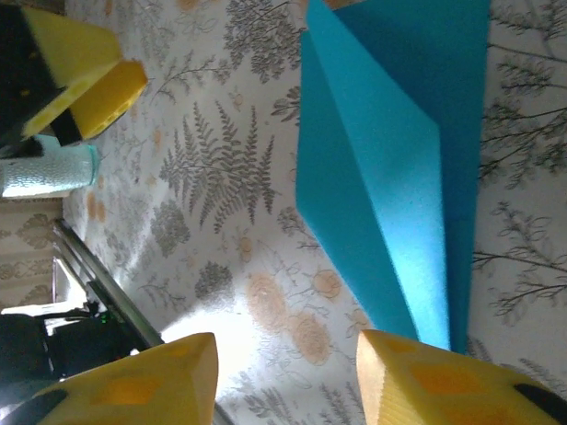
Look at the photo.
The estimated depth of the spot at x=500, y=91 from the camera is 13 cm.
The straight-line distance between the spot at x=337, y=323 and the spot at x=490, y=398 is 14 cm.
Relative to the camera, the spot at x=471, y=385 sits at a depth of 6 cm.
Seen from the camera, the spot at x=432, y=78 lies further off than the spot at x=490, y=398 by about 9 cm.
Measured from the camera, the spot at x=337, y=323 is 20 cm away.
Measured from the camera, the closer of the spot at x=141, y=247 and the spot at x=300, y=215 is the spot at x=300, y=215.
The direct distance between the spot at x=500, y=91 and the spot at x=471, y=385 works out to 11 cm.
